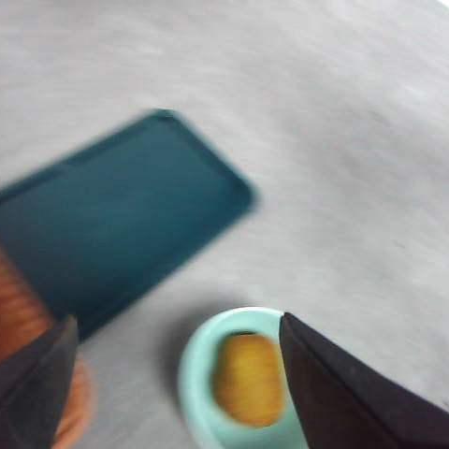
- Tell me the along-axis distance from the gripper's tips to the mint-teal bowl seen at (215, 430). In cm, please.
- Moving straight along its axis, the tool tip reaches the level of the mint-teal bowl seen at (215, 430) after 15.8 cm.
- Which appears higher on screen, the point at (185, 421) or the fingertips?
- In the image, the fingertips appear higher than the point at (185, 421).
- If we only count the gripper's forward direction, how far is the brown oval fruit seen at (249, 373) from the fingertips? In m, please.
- The remaining forward travel before the fingers are even with the brown oval fruit seen at (249, 373) is 0.159 m.
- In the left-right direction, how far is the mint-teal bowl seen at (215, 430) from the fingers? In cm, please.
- Lining my fingers up with the mint-teal bowl seen at (215, 430) takes a sideways move of 2.7 cm to the right.
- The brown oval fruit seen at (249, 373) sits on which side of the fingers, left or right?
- The lateral correction needed for the brown oval fruit seen at (249, 373) is to the right.
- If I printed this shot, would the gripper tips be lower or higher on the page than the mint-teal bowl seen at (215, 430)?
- The gripper tips are higher in the shot.
